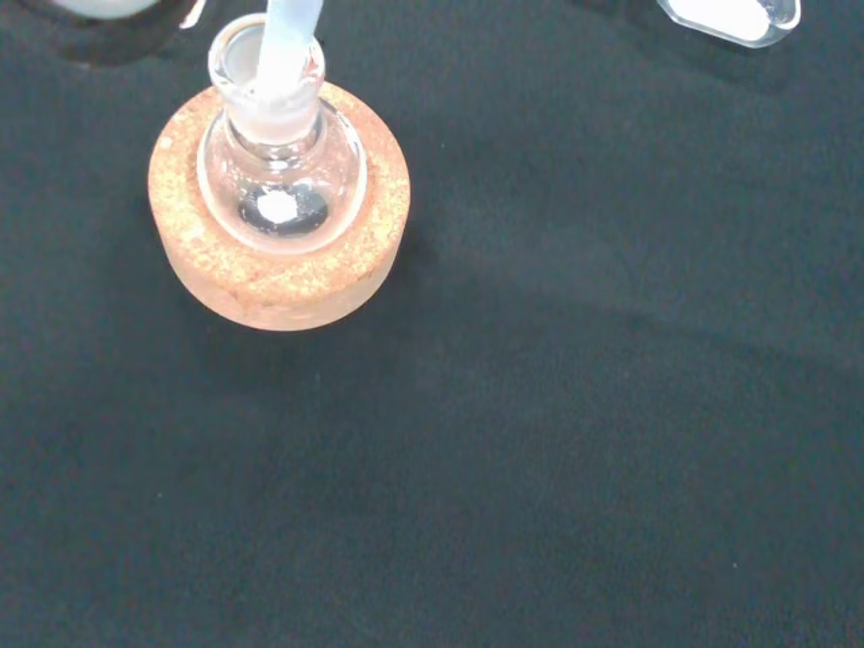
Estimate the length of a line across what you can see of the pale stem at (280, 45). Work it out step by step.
Actual size ≈ 1.1 cm
Endpoints: (261, 42), (308, 51)
Apparent size = √((308 - 261)² + (51 - 42)²) = 48 px
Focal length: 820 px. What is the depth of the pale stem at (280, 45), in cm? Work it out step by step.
Distance = focal length · actual size / apparent size = 820 · 1.1 / 48 = 18.8 cm
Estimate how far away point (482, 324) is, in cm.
27.8
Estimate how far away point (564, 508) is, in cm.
26.2
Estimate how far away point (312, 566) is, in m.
0.24
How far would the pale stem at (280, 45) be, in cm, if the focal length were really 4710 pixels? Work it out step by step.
Distance = focal length · actual size / apparent size = 4710 · 1.1 / 48 = 107.9 cm
